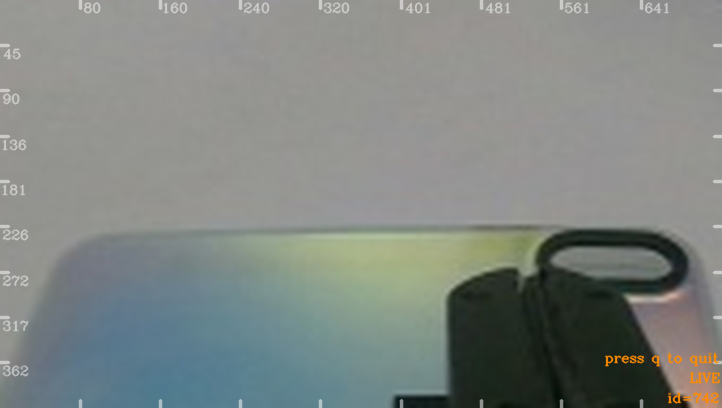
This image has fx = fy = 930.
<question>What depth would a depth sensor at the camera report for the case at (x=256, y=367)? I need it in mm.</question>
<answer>201</answer>
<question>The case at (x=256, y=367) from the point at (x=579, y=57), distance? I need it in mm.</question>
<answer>144</answer>
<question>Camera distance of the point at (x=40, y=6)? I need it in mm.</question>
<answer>350</answer>
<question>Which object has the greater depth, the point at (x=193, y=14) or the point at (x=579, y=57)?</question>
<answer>point at (x=193, y=14)</answer>
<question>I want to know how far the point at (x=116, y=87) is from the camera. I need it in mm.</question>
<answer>299</answer>
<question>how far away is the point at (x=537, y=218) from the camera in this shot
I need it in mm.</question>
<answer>227</answer>
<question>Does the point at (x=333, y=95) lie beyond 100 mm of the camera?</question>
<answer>Yep.</answer>
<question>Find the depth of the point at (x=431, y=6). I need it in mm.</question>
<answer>316</answer>
